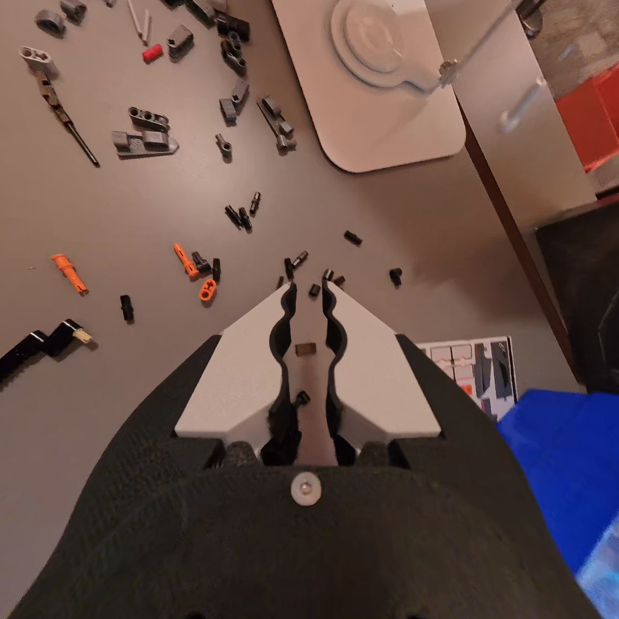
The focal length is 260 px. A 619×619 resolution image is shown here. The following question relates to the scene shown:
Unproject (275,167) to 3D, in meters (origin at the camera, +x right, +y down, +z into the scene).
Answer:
(-0.027, -0.114, 0.208)

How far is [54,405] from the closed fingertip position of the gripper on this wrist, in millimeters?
167

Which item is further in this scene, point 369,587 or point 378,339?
point 378,339

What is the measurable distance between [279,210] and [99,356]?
15.9 cm

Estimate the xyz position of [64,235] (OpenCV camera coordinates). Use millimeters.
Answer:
(-153, -46, 162)

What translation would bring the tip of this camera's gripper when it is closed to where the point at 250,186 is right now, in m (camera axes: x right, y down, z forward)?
(-0.046, -0.081, 0.049)

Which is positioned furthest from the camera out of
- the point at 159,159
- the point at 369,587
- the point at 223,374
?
the point at 159,159

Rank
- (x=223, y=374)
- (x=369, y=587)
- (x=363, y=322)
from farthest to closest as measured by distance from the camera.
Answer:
(x=363, y=322)
(x=223, y=374)
(x=369, y=587)

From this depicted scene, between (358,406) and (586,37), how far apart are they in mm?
3136

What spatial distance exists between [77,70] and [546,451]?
0.429 m

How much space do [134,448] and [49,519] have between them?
16.6 centimetres

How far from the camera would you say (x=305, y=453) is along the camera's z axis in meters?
0.196

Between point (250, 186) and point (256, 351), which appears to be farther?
point (250, 186)

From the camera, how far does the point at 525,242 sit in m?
0.290

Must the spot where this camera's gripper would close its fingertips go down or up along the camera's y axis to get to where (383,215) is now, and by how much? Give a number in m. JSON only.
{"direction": "up", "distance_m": 0.071}

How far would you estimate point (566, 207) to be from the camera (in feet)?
1.040

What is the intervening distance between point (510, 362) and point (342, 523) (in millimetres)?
300

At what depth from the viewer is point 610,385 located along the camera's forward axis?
0.912 feet

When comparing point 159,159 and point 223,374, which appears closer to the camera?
point 223,374

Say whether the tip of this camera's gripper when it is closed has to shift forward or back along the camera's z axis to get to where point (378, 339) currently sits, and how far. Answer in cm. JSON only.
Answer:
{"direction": "back", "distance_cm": 6.0}

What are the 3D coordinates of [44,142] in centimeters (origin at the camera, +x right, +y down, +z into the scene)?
(-16.6, -10.5, 16.3)

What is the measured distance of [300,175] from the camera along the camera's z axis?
0.214 m

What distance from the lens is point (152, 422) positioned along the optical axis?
6.5 centimetres

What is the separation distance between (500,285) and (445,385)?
0.259 metres

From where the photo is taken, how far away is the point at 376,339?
0.302 feet

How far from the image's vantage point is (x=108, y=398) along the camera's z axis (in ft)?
0.531

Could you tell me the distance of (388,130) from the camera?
24.1 centimetres
